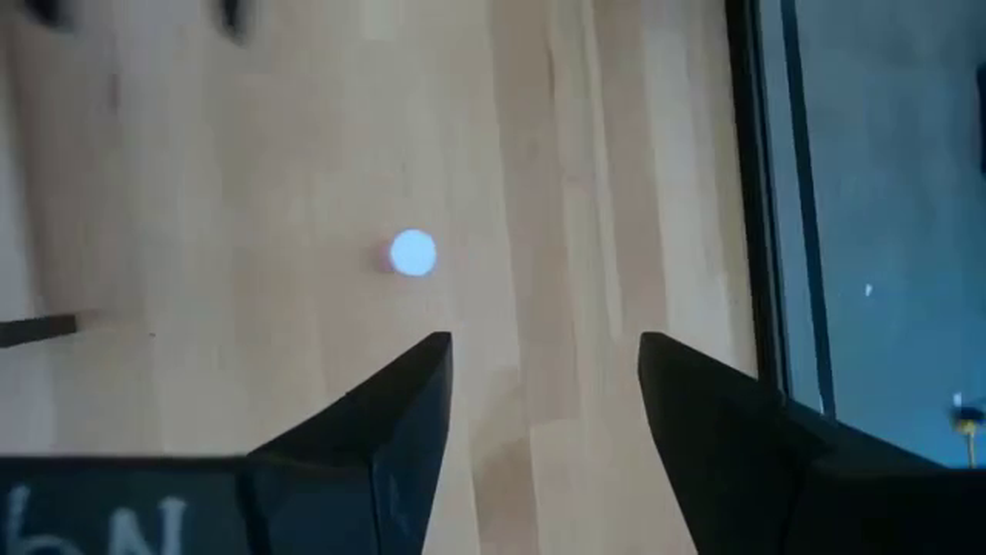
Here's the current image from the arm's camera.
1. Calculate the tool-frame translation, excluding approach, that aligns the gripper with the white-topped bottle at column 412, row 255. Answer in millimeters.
Left: 59 millimeters, then down: 33 millimeters
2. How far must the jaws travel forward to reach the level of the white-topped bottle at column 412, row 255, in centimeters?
About 17.3 centimeters
